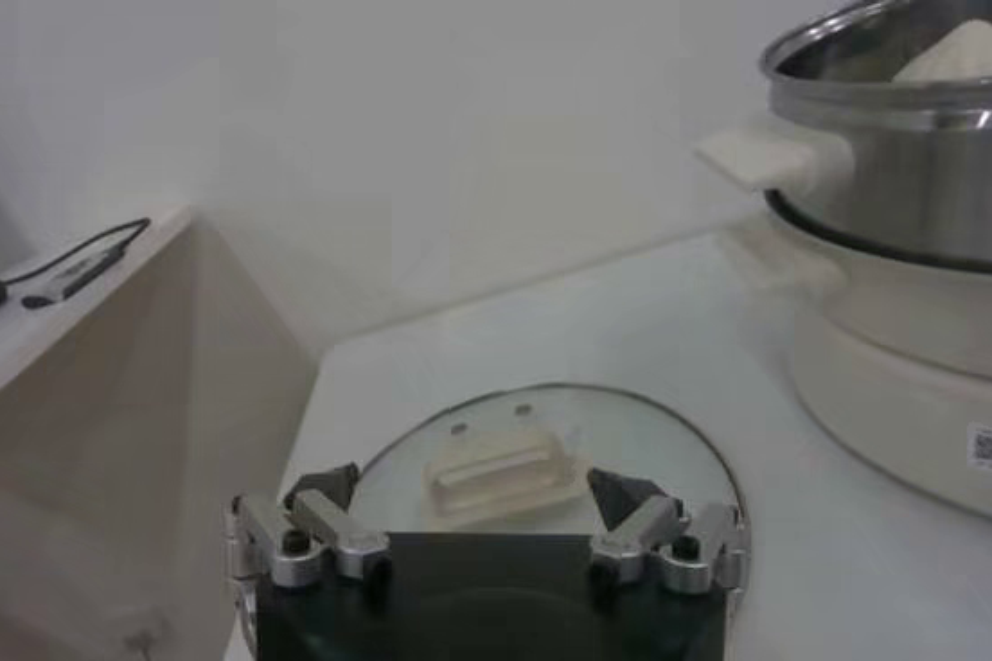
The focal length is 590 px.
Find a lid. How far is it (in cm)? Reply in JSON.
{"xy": [482, 473], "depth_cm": 37.6}
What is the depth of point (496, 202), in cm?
63.4
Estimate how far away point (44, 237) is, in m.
0.663
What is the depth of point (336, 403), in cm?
59.8
